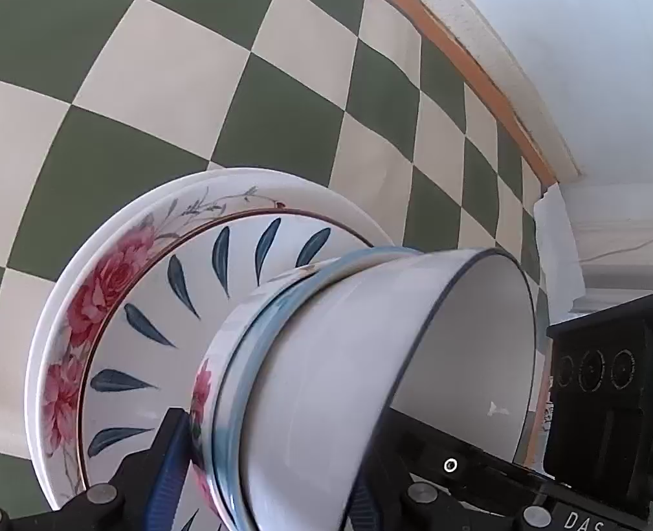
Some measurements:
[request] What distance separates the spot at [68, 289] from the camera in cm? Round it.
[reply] 11 cm
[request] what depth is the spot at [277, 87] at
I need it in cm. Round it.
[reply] 22 cm
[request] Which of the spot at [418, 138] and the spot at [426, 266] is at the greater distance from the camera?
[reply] The spot at [418, 138]
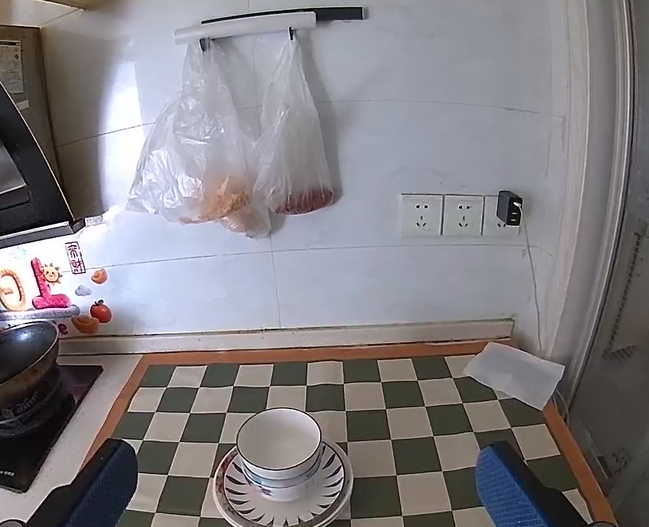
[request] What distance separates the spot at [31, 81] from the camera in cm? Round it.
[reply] 62 cm
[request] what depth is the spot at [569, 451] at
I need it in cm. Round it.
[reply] 57 cm
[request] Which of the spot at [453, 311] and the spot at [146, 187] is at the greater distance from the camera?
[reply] The spot at [453, 311]
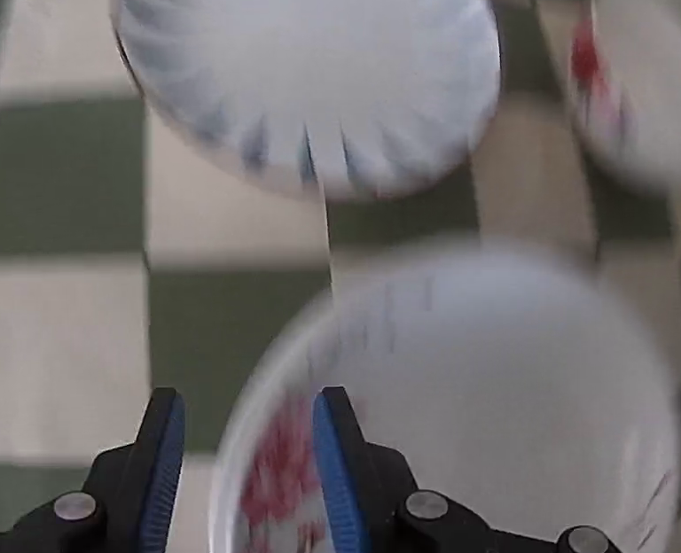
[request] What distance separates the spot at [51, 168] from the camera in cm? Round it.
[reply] 20 cm
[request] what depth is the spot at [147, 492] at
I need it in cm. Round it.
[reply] 8 cm
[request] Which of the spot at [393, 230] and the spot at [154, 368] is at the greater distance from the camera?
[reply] The spot at [393, 230]
